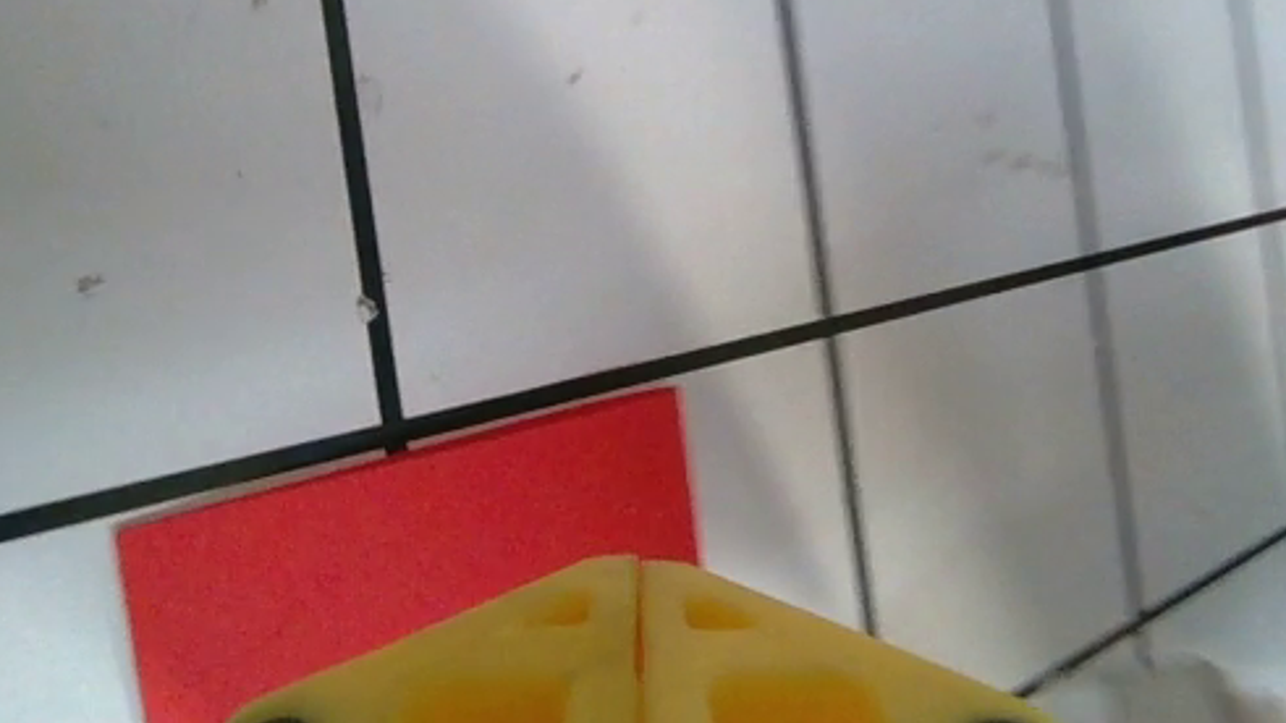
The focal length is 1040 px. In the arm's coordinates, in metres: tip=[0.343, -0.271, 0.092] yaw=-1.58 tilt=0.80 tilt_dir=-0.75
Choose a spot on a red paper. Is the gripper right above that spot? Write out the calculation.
Red paper: at (260, 590)
Spot straight below the gripper: (327, 496)
Gap right in the picture ≈ -0.010 m
Gap up in the picture ≈ -0.013 m
Picture right, in the arm's axes = (cos(yaw), sin(yaw)) = (cos(-1.58), sin(-1.58)) = (-0.009, -1.000)
Picture up, in the arm's axes = (-sin(yaw), cos(yaw)) = (1.000, -0.009)
Move = gap right × picture right + gap up × picture up = -0.010 × (-0.009, -1.000) + (-0.013) × (1.000, -0.009) = (-0.013, 0.010) m
Target = tip + move = (0.343, -0.271) + (-0.013, 0.010) = (0.330, -0.261) m
Length of the move = √((-0.013)² + 0.010²) = 0.016 m
Lined up (within 0.02 m)? 0.016 < 0.02, so yes
